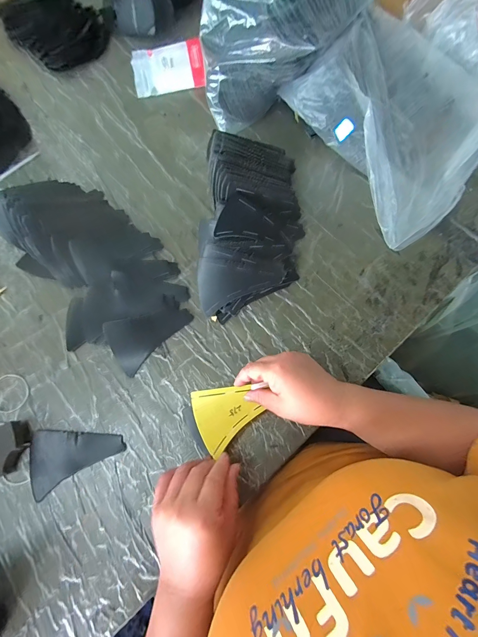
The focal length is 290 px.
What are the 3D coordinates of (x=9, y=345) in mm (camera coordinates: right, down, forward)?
(-345, 40, 431)

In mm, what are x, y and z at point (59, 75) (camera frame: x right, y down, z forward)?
(-366, -494, 583)

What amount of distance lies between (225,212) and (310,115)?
22.9 centimetres

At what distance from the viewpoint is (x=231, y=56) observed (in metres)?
0.467

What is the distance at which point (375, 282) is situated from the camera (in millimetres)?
442

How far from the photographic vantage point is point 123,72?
0.581 meters

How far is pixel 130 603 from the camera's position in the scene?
331 millimetres

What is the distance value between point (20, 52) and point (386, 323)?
0.892 metres

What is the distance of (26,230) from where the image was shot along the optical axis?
1.432 feet

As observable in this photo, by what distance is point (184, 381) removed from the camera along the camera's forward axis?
41.1 cm

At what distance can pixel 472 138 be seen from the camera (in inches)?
16.14

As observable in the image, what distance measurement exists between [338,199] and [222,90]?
0.270 m

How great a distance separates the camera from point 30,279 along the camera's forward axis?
1.534 ft

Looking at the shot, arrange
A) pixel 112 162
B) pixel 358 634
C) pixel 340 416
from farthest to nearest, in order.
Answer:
pixel 112 162, pixel 340 416, pixel 358 634

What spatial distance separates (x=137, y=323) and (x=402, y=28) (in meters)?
0.603

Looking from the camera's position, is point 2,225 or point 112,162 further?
point 112,162

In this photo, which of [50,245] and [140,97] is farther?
[140,97]

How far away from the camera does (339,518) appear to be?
0.238 metres

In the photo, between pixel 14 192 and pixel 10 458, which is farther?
pixel 14 192

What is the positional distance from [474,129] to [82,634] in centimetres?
81.4

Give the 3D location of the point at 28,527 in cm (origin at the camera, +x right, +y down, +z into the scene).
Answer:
(-26.4, 26.2, 36.0)

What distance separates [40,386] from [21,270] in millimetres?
199

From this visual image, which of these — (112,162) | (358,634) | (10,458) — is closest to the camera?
(358,634)
